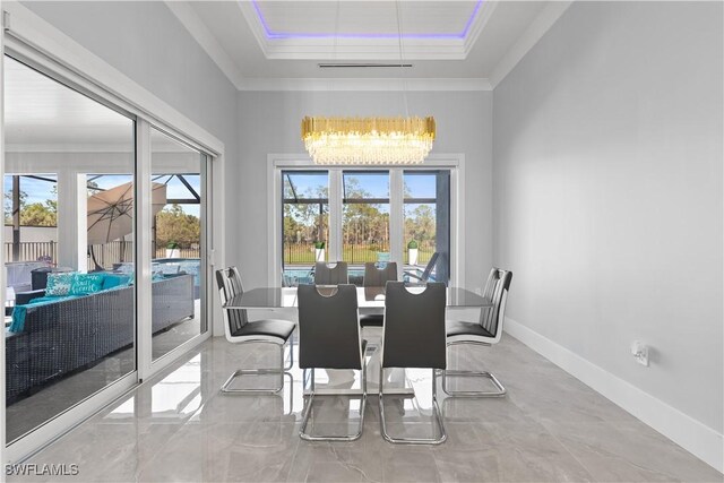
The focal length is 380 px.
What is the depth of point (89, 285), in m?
2.554
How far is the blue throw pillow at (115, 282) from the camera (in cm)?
281.1
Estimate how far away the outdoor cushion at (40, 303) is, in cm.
204.5
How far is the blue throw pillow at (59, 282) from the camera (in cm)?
234.5
